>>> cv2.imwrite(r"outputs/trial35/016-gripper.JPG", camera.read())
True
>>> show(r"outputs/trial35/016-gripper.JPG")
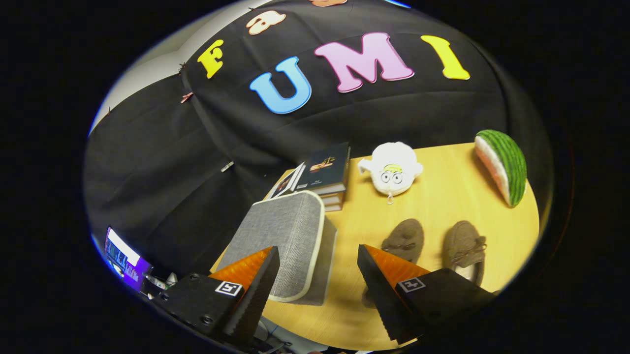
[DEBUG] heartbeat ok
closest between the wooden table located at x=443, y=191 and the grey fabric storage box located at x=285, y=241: the grey fabric storage box
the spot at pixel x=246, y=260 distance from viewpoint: 10.8 centimetres
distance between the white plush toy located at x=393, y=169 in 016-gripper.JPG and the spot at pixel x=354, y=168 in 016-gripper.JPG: 26.8 centimetres
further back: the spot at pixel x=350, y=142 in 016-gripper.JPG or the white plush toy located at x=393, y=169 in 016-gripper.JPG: the spot at pixel x=350, y=142 in 016-gripper.JPG
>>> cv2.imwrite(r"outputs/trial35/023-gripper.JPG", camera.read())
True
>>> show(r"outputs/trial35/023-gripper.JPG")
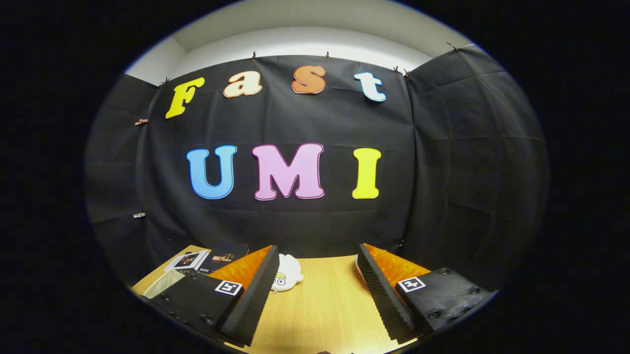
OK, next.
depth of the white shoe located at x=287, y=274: 47.1 centimetres
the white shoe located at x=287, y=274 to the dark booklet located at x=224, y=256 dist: 27.2 centimetres
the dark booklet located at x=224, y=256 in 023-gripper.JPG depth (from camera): 50.1 centimetres
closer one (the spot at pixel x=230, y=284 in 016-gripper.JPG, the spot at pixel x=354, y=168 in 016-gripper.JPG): the spot at pixel x=230, y=284 in 016-gripper.JPG
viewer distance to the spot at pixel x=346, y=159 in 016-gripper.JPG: 53.1 centimetres
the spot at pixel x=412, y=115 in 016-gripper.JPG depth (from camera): 57.5 centimetres
